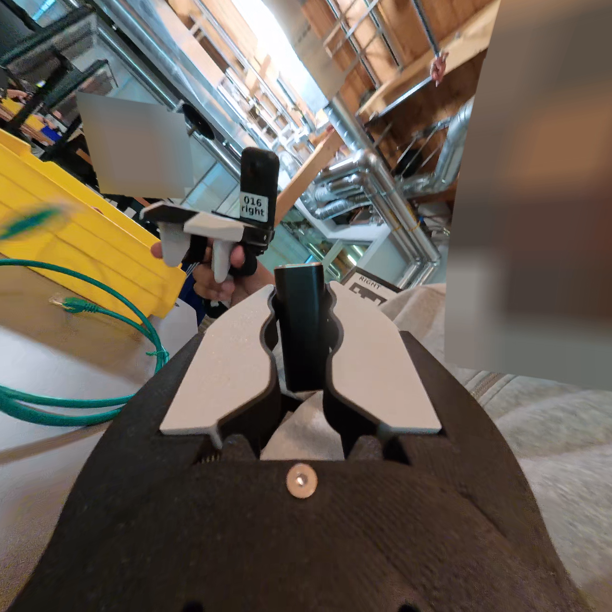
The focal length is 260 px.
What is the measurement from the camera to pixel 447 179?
2333 mm

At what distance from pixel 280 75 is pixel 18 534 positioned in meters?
3.42

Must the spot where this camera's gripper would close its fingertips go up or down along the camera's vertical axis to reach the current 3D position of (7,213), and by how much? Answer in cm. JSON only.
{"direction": "up", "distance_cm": 9.1}

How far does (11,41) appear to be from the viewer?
3.75 m

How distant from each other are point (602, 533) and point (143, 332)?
1.456 feet

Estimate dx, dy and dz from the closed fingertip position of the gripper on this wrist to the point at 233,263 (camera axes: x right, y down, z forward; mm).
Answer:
(-72, -34, 117)

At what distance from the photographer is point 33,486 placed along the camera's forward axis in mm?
130

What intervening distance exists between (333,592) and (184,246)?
0.886 feet

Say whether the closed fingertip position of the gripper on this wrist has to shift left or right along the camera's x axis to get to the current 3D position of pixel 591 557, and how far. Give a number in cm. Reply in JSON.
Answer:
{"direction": "right", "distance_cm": 15.9}

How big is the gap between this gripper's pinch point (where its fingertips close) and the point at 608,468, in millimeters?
225

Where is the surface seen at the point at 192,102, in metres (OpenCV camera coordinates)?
(-2.003, -3.594, 4.527)

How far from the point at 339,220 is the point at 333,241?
377 millimetres

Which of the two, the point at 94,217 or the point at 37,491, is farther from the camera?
the point at 94,217

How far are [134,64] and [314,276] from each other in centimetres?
684.3

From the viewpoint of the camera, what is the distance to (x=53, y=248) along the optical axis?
301 millimetres

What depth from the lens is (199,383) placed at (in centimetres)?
7.5

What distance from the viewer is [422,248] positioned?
3089mm

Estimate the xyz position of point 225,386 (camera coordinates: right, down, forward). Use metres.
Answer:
(-0.023, 0.023, 0.074)

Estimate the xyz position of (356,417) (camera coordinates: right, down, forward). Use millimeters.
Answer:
(13, 29, 67)

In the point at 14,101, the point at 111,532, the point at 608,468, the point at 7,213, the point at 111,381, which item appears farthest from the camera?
the point at 14,101

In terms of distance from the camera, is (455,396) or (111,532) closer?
(111,532)

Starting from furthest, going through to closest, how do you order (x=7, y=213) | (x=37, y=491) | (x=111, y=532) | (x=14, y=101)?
1. (x=14, y=101)
2. (x=7, y=213)
3. (x=37, y=491)
4. (x=111, y=532)

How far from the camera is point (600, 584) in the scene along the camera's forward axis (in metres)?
0.14

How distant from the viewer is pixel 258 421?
7.1 centimetres

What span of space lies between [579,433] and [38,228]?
0.54 meters

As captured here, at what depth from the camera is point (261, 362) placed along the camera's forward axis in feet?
0.27

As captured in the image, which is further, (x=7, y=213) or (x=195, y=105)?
(x=195, y=105)
